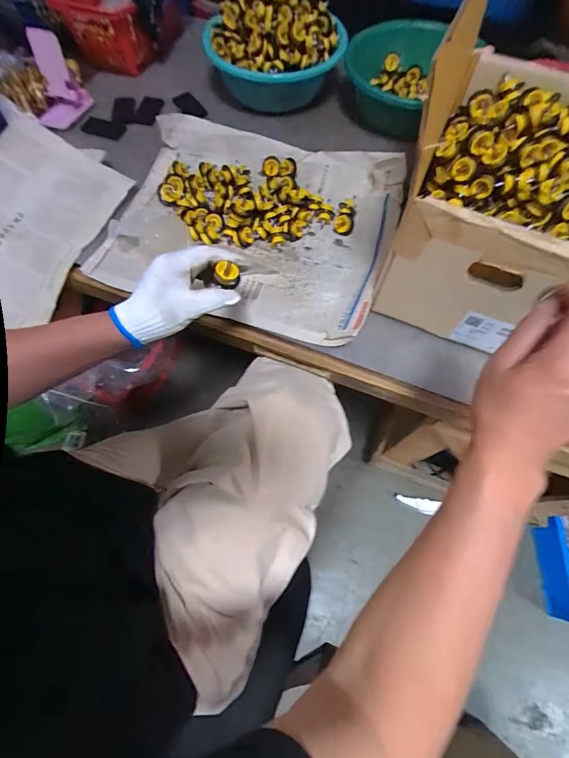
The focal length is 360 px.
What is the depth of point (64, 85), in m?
0.635
